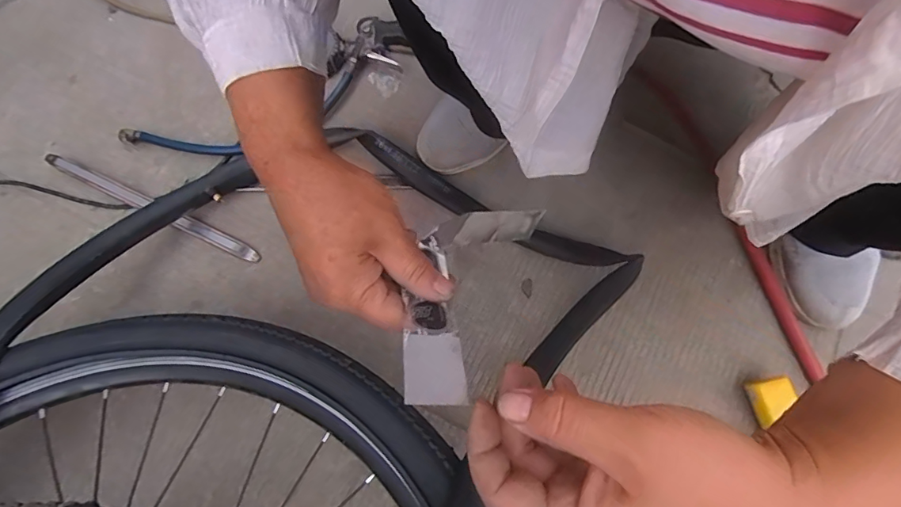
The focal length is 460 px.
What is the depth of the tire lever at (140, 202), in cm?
54.6
